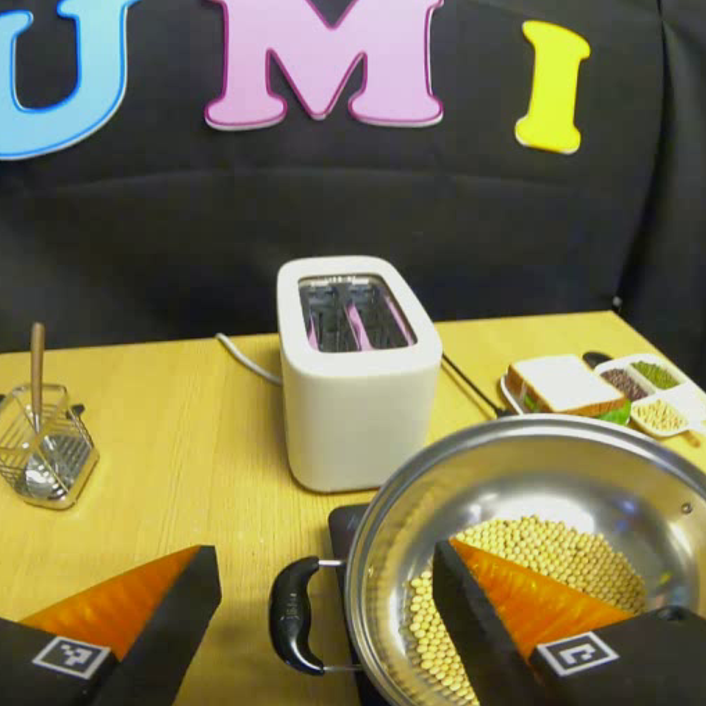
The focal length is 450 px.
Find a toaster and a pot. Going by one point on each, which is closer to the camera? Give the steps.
Toaster: at (358, 377), depth ≈ 31.4 cm
Pot: at (545, 537), depth ≈ 26.6 cm
Compare the depths: 26.6 < 31.4
Answer: pot
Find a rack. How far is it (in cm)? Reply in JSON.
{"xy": [42, 454], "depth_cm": 33.8}
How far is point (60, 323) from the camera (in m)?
0.69
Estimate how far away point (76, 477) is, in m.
0.38
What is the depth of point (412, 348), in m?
0.32
